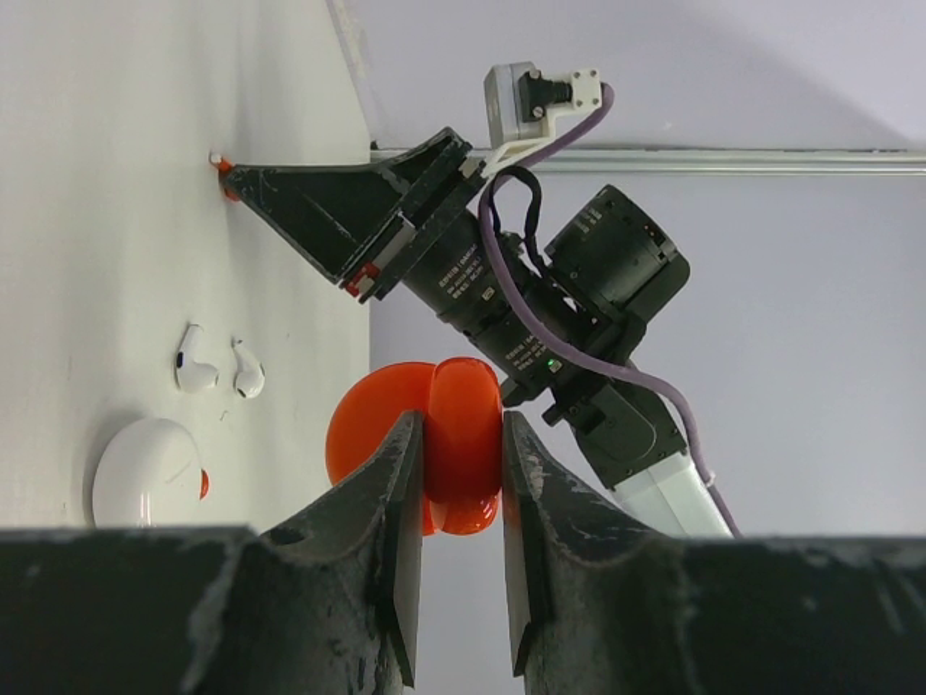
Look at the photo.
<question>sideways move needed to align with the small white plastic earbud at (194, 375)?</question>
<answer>Left by 11.8 centimetres</answer>
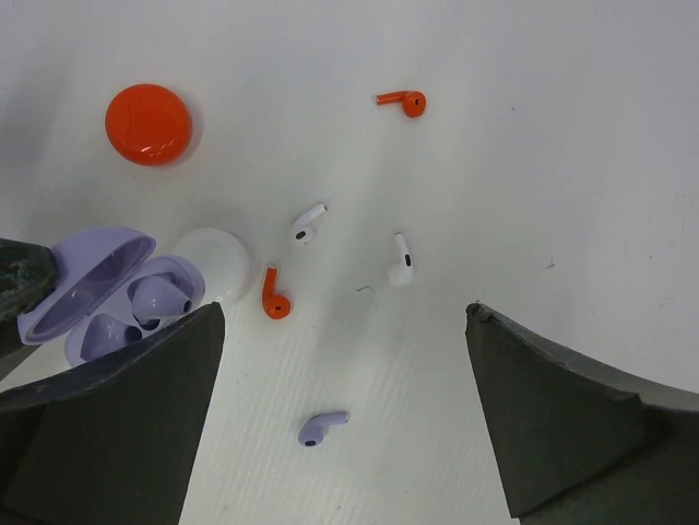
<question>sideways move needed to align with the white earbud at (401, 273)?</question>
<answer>Right by 3.4 centimetres</answer>
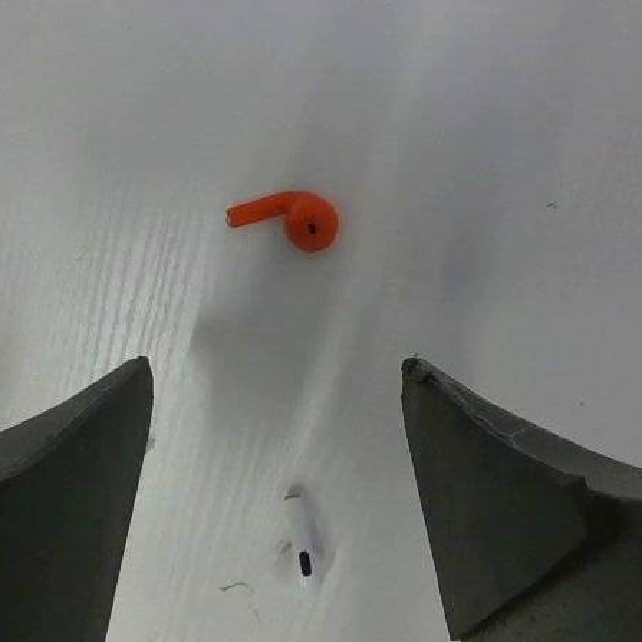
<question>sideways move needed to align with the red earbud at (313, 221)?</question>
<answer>Right by 1.1 centimetres</answer>
